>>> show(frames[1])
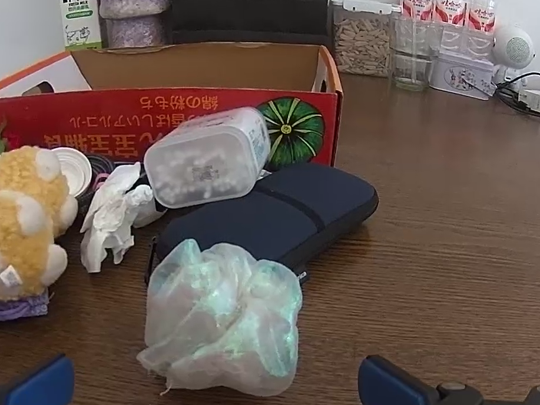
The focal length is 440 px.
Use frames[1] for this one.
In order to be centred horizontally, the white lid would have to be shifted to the right.
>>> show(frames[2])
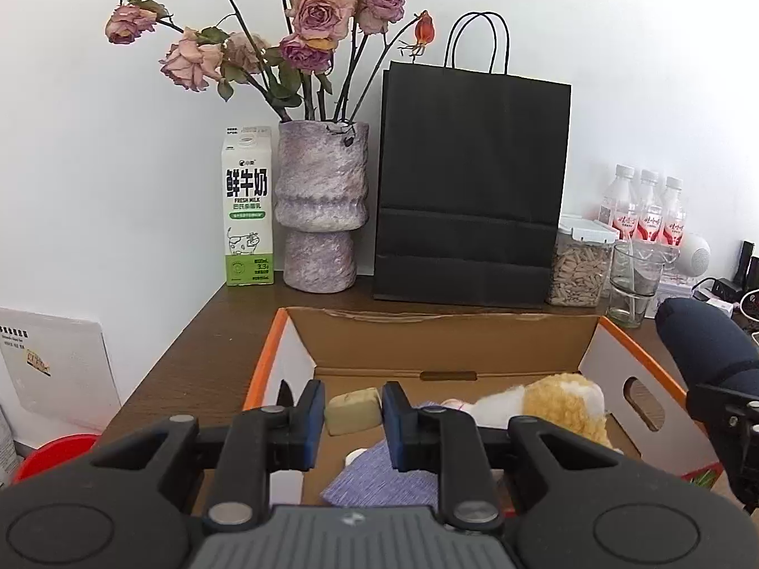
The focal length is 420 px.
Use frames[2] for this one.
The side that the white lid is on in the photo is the right.
